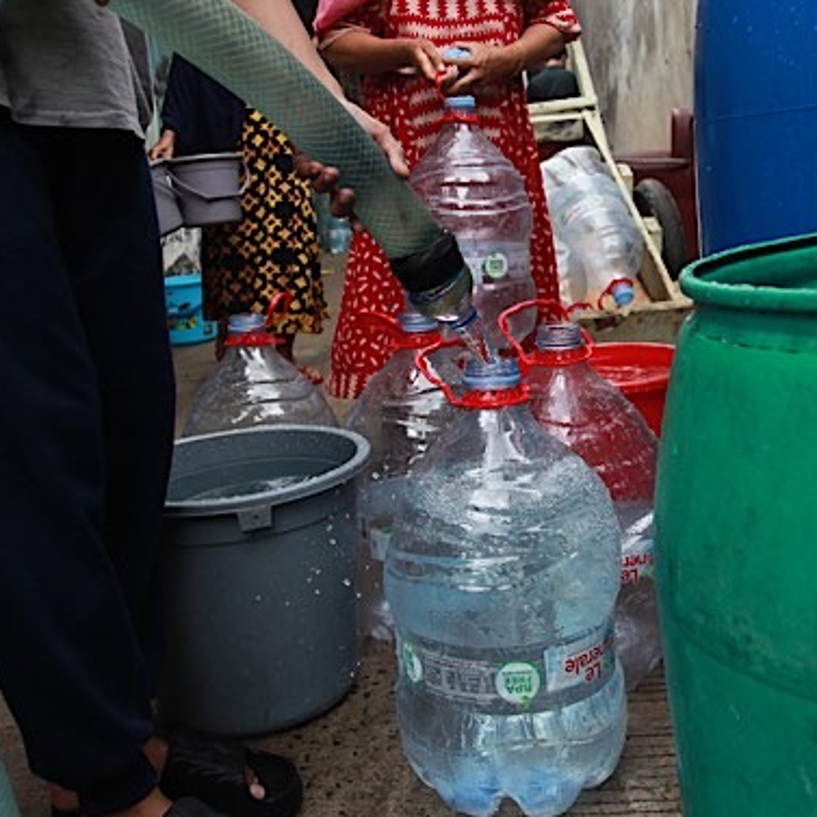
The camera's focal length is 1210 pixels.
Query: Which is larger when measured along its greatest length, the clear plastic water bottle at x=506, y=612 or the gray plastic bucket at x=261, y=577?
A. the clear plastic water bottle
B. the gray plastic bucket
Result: A
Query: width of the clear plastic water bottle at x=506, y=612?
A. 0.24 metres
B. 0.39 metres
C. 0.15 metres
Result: A
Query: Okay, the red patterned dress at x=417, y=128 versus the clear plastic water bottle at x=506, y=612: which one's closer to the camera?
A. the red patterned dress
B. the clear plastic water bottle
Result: B
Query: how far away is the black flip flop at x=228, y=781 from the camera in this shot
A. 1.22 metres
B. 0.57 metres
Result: A
